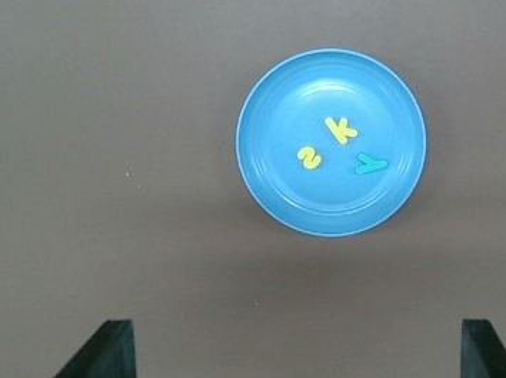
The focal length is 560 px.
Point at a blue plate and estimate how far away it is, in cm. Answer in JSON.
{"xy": [332, 127], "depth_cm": 59.2}
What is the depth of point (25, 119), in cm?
59.8
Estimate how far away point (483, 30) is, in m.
0.592
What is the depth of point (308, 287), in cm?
61.5
